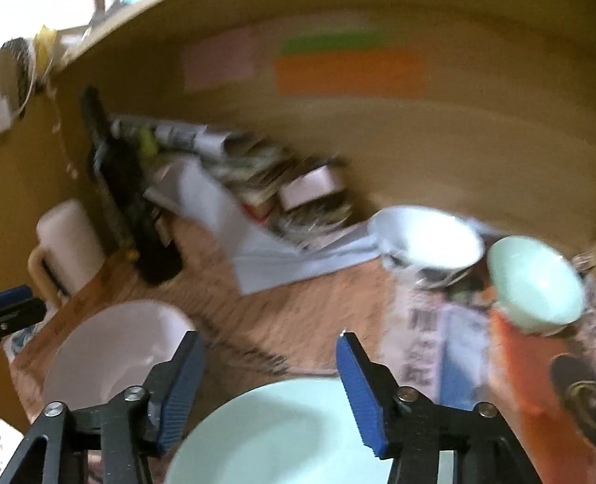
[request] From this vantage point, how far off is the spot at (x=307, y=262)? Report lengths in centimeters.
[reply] approximately 36.4cm
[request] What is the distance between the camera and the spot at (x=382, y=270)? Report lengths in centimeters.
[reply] approximately 34.2cm
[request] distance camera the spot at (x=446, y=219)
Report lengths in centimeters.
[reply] approximately 35.7cm
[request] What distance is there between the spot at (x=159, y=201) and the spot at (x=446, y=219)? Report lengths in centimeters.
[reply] approximately 38.0cm
